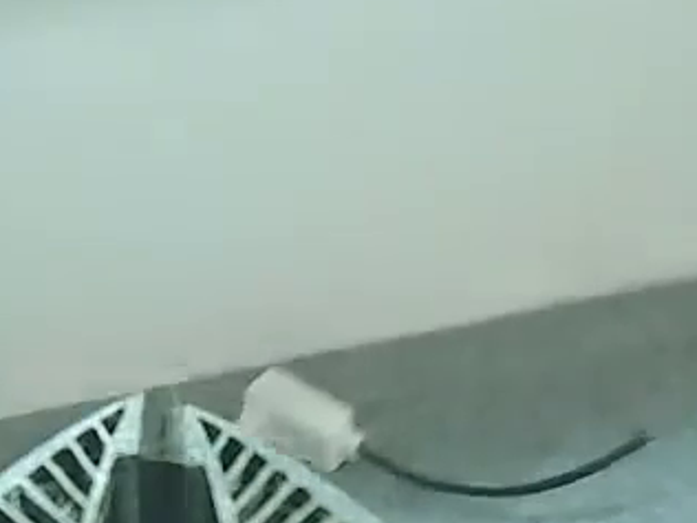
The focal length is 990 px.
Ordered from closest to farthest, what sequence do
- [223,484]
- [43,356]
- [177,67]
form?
[223,484], [177,67], [43,356]

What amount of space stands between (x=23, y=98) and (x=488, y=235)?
223 millimetres

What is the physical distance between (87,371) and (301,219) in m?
0.13

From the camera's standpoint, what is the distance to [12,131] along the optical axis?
15.62 inches

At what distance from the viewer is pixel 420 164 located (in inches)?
17.65

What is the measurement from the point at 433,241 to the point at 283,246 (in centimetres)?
7.2

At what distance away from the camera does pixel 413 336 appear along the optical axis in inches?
19.69

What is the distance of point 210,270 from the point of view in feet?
1.50

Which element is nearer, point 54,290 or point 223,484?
point 223,484

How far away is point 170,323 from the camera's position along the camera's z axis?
47.0cm

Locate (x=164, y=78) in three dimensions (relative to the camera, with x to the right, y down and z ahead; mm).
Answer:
(-75, -75, 398)

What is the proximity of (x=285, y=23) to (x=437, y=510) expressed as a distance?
20.7 cm

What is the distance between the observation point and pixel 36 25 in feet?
1.22

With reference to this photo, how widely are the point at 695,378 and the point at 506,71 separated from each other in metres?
0.16

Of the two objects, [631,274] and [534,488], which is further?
[631,274]

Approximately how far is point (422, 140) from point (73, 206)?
0.16 m

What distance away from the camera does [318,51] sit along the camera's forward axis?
40.5cm

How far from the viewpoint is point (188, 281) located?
1.504ft

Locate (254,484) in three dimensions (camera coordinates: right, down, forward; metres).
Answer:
(-0.010, 0.024, 0.109)

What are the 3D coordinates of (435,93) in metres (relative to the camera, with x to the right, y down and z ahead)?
(0.037, -0.072, 0.429)

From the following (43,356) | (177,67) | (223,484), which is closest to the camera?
(223,484)

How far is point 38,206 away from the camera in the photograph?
1.377 feet

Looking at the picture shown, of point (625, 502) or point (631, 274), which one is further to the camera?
point (631, 274)
